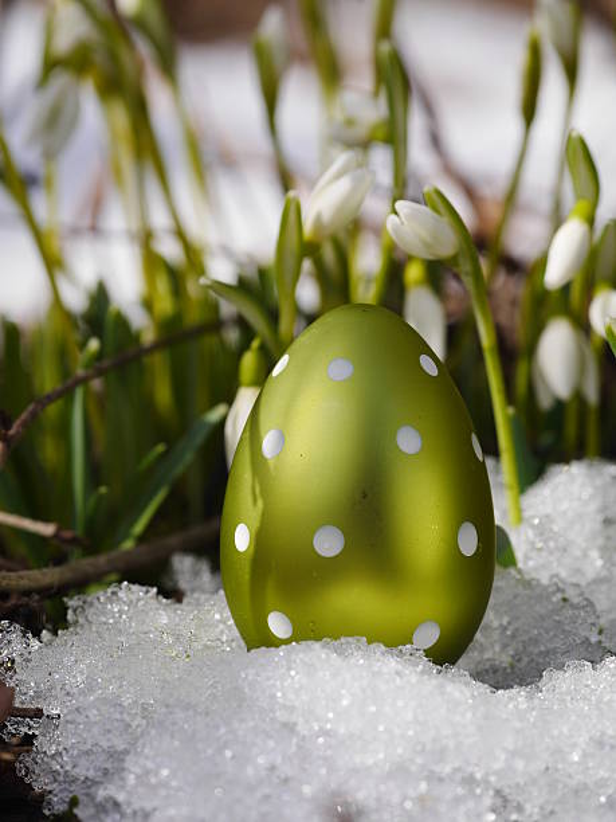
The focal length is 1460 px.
(1) The polka dot egg at (360, 496) — how wide is it in reality? Measure in centimeters. Round it. Return JSON.
Solution: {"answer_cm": 4}
(2) So how far is the green flower stem at (486, 341) from the snowdrop flower at (244, 396)? Measure in centimeters. Round it. Return JSON.
Solution: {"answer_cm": 5}
(3) Of the two, the polka dot egg at (360, 496) and the blade of grass at (168, 476), which is closest to the camera? Return JSON.
Solution: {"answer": "polka dot egg"}
